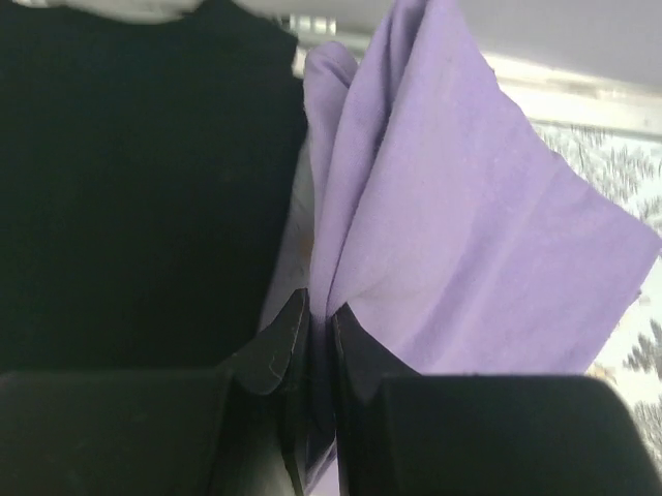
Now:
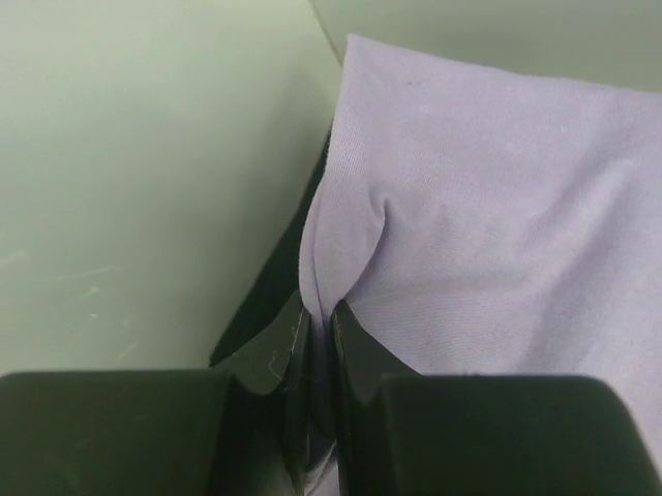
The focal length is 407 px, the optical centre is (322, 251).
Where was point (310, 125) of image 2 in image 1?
out of view
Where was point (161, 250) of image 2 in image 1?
out of view
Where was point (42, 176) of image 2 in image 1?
out of view
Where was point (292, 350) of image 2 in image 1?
on the gripper
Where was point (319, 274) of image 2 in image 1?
moved
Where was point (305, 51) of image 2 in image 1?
out of view
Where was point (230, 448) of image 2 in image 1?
on the gripper
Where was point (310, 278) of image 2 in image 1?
moved
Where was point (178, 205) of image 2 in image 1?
out of view
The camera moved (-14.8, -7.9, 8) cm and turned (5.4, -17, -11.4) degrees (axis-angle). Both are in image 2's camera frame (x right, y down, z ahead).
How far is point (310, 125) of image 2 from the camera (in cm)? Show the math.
Same point in image 1: out of view, so can't triangulate
Estimated depth ≈ 24.5 cm
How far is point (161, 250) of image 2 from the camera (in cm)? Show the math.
Same point in image 1: out of view, so can't triangulate
Estimated depth ≈ 16.8 cm
